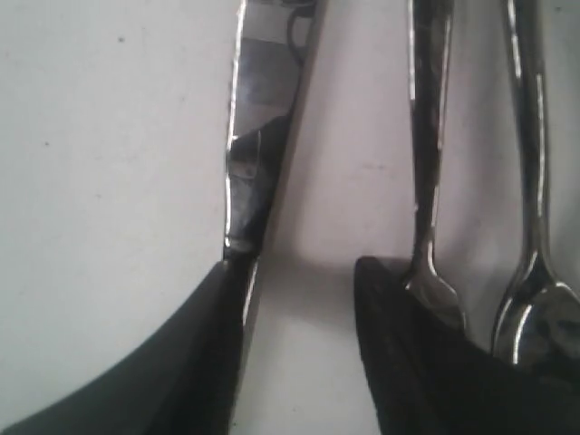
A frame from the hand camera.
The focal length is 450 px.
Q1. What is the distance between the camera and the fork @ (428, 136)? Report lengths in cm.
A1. 10.5 cm

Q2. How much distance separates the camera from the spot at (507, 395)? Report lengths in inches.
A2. 2.9 in

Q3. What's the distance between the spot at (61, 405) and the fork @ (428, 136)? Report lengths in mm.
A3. 89 mm

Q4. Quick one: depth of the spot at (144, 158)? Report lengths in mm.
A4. 115 mm

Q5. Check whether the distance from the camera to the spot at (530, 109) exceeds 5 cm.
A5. yes

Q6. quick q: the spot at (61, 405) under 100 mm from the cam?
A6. yes

